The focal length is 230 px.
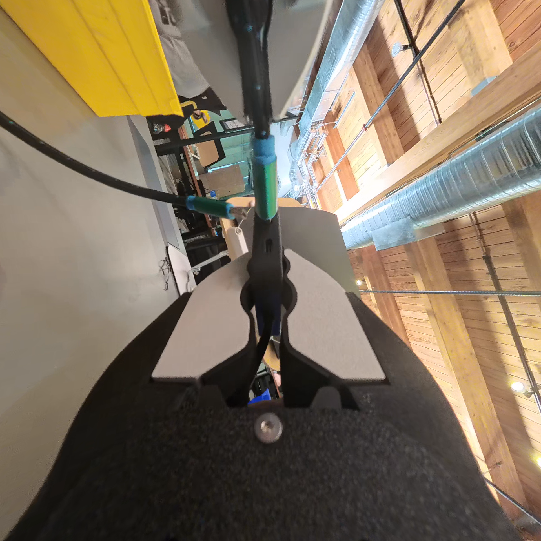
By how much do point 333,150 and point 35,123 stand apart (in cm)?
501.1

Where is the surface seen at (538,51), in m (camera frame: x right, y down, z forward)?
(1.612, -1.314, 1.363)

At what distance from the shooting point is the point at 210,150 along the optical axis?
2576mm

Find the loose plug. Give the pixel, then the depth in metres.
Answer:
(215,208), 0.118 metres

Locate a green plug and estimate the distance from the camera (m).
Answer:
(265, 187), 0.094 m

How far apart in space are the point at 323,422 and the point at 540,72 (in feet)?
8.00

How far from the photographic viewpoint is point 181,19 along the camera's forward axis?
0.07 m

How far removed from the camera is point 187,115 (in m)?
1.21

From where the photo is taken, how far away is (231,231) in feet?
1.32

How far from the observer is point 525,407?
261.4cm

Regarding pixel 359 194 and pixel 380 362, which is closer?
pixel 380 362

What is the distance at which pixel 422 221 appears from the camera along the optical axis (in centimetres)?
221.1

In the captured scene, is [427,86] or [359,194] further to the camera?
[359,194]

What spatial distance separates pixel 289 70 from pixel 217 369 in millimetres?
100

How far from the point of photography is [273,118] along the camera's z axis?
0.274 ft

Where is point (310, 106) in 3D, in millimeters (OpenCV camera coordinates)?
(697, -2854, 3941)

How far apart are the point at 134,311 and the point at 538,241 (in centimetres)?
276.4

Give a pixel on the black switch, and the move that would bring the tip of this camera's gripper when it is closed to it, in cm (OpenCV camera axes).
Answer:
(267, 243), offset (-0.1, -0.3, -4.0)

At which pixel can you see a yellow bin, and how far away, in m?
(102, 52), 0.212 m

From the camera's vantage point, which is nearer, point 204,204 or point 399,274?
point 204,204

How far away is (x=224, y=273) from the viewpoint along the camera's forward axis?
104 mm
